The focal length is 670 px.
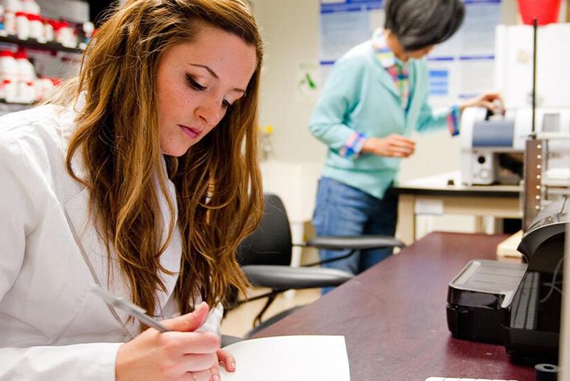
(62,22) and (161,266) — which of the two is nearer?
(161,266)

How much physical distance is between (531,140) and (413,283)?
518 millimetres

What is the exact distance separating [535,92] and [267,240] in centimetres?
88

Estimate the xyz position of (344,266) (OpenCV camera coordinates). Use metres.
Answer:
(0.21, 0.27, 2.38)

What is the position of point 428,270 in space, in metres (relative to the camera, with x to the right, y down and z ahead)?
(0.36, 0.20, 1.71)

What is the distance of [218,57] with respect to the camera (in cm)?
100

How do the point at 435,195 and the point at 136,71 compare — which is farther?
the point at 435,195

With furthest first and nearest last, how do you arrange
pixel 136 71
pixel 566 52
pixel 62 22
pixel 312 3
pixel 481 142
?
pixel 312 3, pixel 566 52, pixel 62 22, pixel 481 142, pixel 136 71

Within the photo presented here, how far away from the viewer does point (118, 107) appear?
39.9 inches

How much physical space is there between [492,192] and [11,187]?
2.07 meters

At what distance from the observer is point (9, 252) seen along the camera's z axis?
84 cm

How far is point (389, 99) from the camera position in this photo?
2.44 metres

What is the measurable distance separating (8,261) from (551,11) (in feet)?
12.1

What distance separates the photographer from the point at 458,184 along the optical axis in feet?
9.17

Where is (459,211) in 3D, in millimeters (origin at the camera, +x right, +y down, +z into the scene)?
(681, 82, 2625)

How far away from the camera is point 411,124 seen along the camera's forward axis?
8.64 ft

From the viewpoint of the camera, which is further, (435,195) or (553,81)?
(553,81)

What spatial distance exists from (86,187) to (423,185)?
6.24ft

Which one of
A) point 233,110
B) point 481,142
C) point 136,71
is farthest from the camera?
point 481,142

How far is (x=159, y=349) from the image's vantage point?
727mm

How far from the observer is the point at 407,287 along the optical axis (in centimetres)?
152

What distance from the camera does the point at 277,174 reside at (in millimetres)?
4444

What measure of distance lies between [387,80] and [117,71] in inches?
60.4
